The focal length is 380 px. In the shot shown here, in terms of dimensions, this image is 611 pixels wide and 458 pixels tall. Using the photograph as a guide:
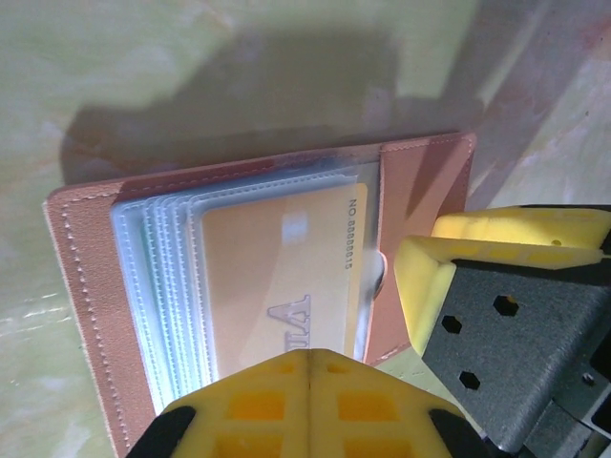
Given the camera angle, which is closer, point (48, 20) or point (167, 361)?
point (48, 20)

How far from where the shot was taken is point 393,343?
189 mm

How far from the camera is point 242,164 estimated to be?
109 millimetres

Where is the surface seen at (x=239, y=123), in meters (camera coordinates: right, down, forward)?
(-0.019, -0.030, 0.107)

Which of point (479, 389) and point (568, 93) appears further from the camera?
point (568, 93)

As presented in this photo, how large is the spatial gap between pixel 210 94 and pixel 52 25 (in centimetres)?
3.6

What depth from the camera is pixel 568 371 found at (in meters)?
0.09

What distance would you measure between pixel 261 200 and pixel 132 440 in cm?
9.3

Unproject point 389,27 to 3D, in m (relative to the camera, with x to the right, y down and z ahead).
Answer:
(0.028, -0.067, 0.124)

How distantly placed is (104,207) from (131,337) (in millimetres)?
41

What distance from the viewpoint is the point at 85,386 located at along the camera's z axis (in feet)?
0.35

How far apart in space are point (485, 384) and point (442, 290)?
29 mm

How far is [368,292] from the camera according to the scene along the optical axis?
0.16 meters

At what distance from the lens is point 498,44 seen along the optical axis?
159mm

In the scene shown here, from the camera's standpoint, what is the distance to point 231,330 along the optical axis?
106 mm

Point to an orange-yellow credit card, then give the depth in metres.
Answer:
(278,277), 0.107 metres

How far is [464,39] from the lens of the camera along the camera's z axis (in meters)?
0.15

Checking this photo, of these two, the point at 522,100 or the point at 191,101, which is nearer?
the point at 191,101
